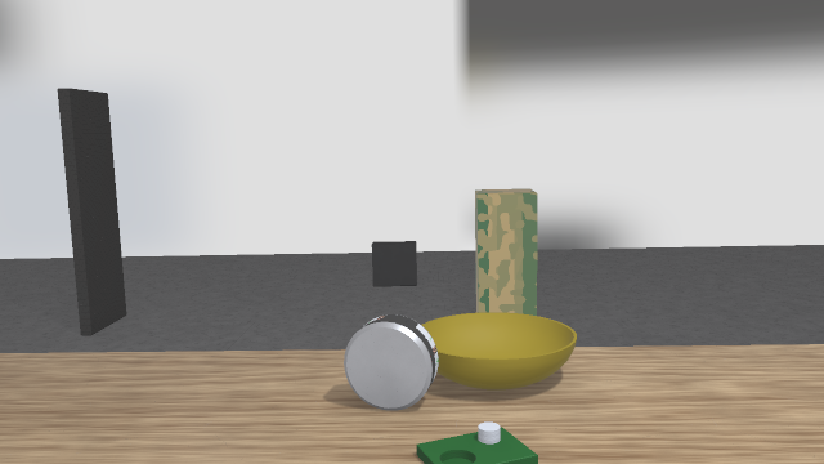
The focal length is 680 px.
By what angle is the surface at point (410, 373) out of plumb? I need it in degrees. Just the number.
0
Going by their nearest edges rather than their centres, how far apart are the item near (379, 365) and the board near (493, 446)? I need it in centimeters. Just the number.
7.1
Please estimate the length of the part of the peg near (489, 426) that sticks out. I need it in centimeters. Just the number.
1.1
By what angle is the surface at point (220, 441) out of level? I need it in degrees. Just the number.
0
